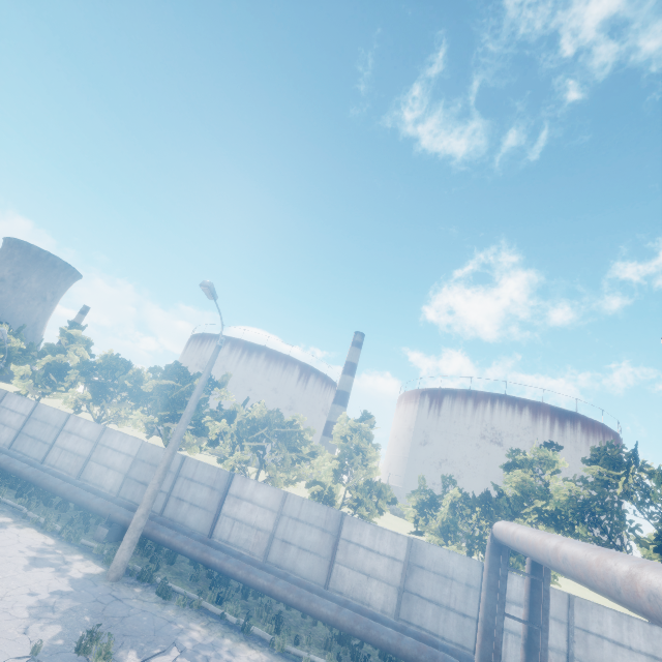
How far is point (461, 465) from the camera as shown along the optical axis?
2766 inches

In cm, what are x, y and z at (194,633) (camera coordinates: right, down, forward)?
(-390, 868, 949)

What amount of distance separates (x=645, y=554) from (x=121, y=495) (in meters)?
29.2

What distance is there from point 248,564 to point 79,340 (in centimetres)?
2837

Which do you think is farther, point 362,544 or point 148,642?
point 362,544

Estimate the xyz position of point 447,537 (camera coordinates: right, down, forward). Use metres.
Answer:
(5.91, 10.48, 16.81)

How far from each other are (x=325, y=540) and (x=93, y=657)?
8.86 metres

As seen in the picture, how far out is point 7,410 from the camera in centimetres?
2100

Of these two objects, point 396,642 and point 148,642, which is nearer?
point 148,642

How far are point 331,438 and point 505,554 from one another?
6810 centimetres

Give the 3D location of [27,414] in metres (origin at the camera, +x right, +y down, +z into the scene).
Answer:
(-18.85, 5.17, 20.55)

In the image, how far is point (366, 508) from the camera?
1708 centimetres

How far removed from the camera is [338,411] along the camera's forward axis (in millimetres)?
76812

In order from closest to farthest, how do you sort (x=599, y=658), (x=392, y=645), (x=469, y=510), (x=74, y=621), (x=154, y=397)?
(x=74, y=621)
(x=392, y=645)
(x=599, y=658)
(x=469, y=510)
(x=154, y=397)

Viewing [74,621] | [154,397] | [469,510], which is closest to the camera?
[74,621]

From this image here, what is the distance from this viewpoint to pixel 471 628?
40.2 ft

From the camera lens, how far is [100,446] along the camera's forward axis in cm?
1859

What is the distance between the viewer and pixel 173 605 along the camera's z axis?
34.6 ft

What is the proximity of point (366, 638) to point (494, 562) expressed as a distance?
493 cm

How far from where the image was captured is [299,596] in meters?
11.2

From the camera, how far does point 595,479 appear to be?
16.6m

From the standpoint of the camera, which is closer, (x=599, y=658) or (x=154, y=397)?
(x=599, y=658)

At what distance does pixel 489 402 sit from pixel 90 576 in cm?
7663
